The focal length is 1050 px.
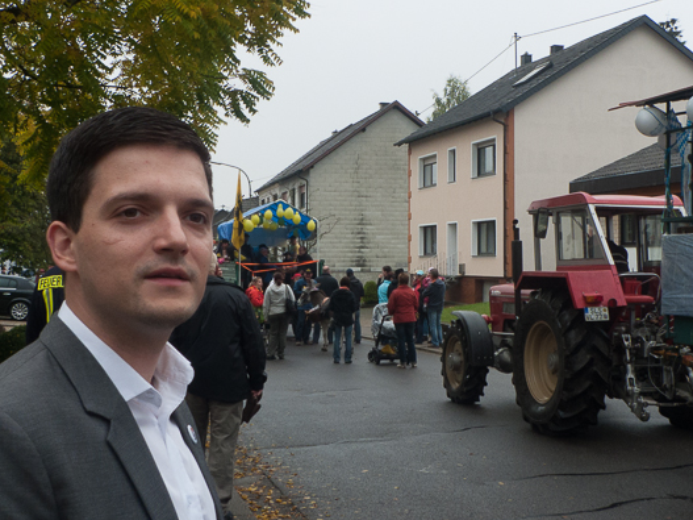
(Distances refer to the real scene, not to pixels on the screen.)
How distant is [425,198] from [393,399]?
25989 mm

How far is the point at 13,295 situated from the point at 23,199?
4.60m

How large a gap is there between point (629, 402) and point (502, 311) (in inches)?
155

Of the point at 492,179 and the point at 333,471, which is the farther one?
the point at 492,179

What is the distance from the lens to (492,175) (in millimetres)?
34587

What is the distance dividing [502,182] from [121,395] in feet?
108

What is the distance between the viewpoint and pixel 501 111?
32963 mm

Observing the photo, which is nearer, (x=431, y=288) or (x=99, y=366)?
(x=99, y=366)

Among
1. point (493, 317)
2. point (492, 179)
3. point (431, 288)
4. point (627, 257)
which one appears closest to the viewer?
point (627, 257)

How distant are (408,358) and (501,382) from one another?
9.23 ft

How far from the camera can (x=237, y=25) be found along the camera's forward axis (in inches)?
345

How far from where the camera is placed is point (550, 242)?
38.9 feet

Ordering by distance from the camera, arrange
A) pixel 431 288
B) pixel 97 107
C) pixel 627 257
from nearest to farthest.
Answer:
pixel 97 107, pixel 627 257, pixel 431 288

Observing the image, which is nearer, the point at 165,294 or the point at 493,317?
the point at 165,294

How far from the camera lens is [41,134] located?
9.17 metres

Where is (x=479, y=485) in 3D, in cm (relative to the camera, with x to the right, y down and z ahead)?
(108, 182, 851)

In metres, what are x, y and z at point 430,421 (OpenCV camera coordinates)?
(0.97, 1.85, 12.03)

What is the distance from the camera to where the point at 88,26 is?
8095mm

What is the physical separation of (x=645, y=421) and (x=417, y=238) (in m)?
29.5

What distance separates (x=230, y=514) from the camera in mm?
7335

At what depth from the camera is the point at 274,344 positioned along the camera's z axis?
20890 mm

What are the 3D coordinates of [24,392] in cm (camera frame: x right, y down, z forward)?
(-44, 18, 145)

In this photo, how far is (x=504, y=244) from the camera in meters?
33.2
